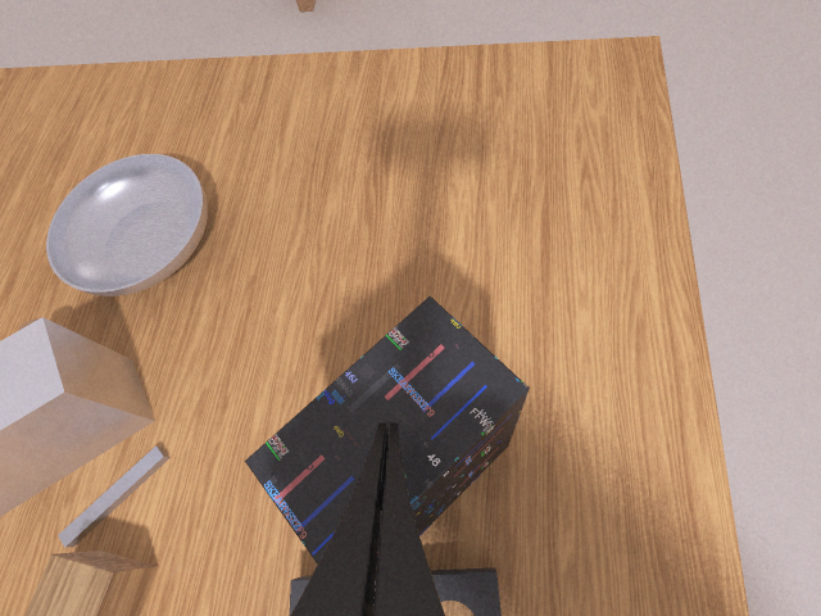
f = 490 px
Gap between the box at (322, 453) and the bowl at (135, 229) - 22.7 centimeters
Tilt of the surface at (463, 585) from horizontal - 0°
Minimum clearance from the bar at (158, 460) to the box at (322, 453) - 14.0 centimeters
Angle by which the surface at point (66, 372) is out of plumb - 1°
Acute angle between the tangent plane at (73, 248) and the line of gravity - 44°
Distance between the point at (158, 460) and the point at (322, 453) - 23.5 centimeters
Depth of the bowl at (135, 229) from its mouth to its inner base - 3.3 centimeters
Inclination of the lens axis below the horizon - 65°
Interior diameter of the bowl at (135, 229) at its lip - 13.9 centimeters
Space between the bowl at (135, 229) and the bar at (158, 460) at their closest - 12.9 centimeters
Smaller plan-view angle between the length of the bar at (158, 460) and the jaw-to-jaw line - 45°
